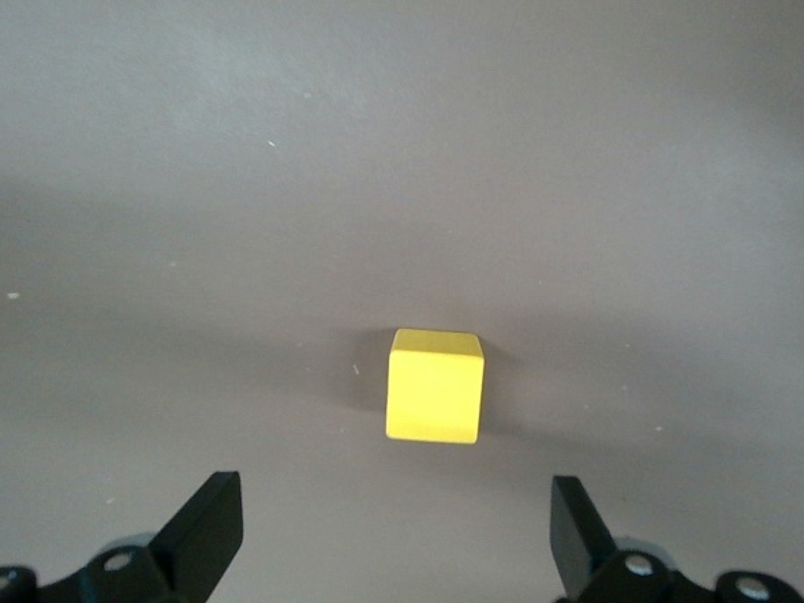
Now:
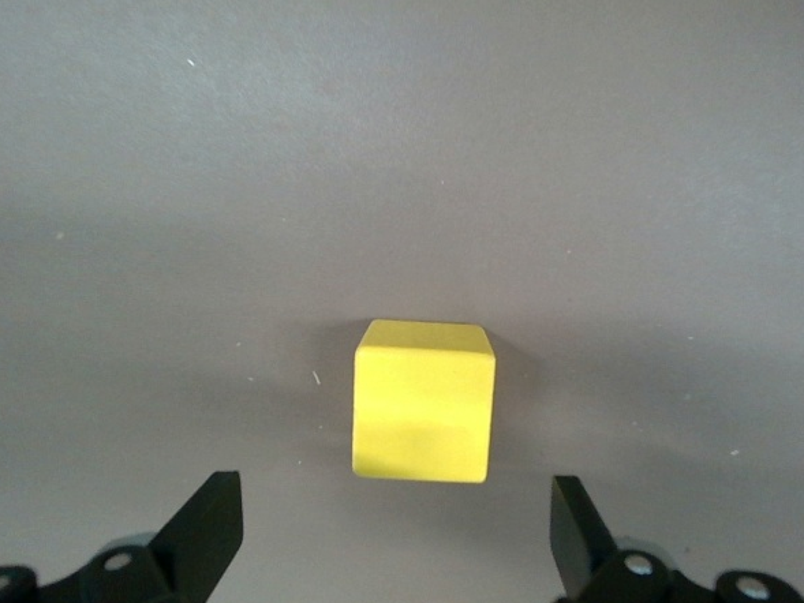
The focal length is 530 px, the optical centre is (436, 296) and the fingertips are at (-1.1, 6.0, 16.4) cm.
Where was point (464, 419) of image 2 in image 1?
[462, 401]
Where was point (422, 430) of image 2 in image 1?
[434, 408]
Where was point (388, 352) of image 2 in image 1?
[411, 354]
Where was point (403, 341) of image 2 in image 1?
[420, 346]
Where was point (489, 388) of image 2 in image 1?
[479, 381]
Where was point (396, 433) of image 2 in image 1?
[416, 409]
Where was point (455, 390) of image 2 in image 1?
[455, 382]
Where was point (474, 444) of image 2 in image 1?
[468, 416]
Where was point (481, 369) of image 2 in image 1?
[474, 367]
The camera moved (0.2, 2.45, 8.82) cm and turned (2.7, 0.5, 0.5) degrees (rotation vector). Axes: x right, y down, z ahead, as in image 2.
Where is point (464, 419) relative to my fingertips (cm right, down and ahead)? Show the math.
Same point in image 1: (462, 401)
Lens distortion: small
Without the rotation = (462, 401) rotated by (-2.7, -0.5, -0.5) degrees = (459, 427)
Shift in y = 427 - 419 = 8 px, too small to triangulate
Estimated depth ~ 18.6 cm
Right of the camera = (x - centre x) * depth / focal length = (464 - 436) * 18.6 / 530 = 1.0 cm
Down from the camera = (y - centre y) * depth / focal length = (419 - 296) * 18.6 / 530 = 4.3 cm
Offset = (right, down, depth) - fingertips = (1.0, 4.3, 18.6) - (-1.1, 6.0, 16.4) = (2.1, -1.7, 2.2) cm
If I closed now, would that point be between the fingertips? no
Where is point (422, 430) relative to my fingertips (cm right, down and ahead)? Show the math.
Same point in image 1: (434, 408)
Lens distortion: small
Without the rotation = (434, 408) rotated by (-2.7, -0.5, -0.5) degrees = (430, 434)
Shift in x = 430 - 422 = 8 px, too small to triangulate
Estimated depth ~ 18.7 cm
Right of the camera = (x - centre x) * depth / focal length = (422 - 436) * 18.7 / 530 = -0.5 cm
Down from the camera = (y - centre y) * depth / focal length = (430 - 296) * 18.7 / 530 = 4.7 cm
Offset = (right, down, depth) - fingertips = (-0.5, 4.7, 18.7) - (-1.1, 6.0, 16.4) = (0.6, -1.3, 2.3) cm
If I closed now, would that point be between the fingertips? no
